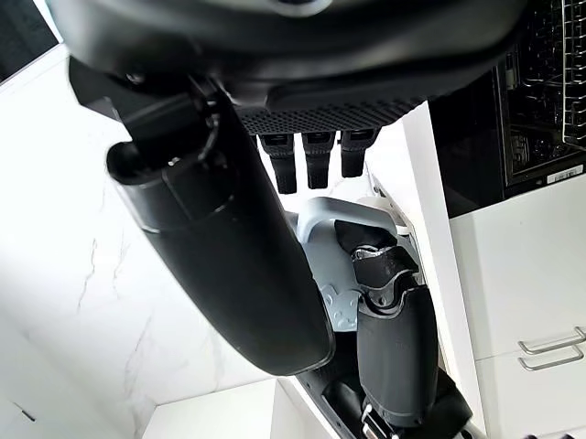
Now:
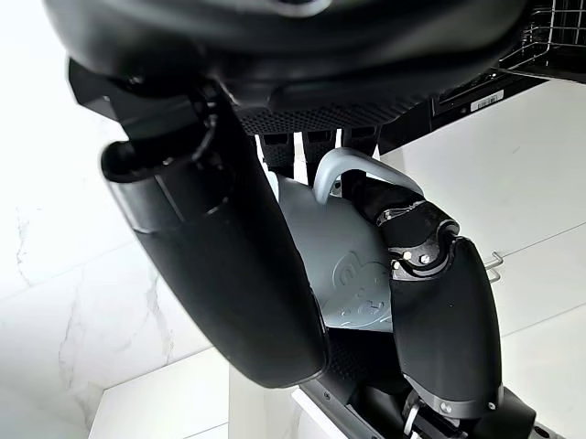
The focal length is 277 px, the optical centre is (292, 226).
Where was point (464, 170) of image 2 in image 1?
[541, 239]
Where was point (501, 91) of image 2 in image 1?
[580, 166]
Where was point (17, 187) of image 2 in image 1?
[126, 217]
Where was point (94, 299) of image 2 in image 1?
[165, 317]
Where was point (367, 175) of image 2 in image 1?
moved
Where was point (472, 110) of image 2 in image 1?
[549, 182]
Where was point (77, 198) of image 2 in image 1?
hidden
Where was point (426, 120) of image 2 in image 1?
[498, 190]
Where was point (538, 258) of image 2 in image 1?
out of view
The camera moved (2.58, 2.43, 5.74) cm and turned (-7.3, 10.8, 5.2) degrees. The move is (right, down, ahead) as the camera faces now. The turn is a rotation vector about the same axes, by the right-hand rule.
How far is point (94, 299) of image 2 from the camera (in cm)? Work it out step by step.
Same point in image 1: (165, 317)
Lens distortion: small
With the camera's turn undone = (165, 317) rotated by (7.3, -10.8, -5.2) degrees = (110, 301)
Parallax in x = 110 - 94 = 16 px
Pixels from centre = 110 - 292 = -182 px
Depth = (focal length · move right - pixels from centre · move ahead) / parallax = (277 · 2.58 - (-182) · 5.74) / 16 = (714.66 - (-1044.68)) / 16 = 1759.34 / 16 = 110.0 cm
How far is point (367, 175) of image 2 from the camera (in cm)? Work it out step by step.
Same point in image 1: it moved, so can't triangulate
Estimated depth ≈ 14.3 cm
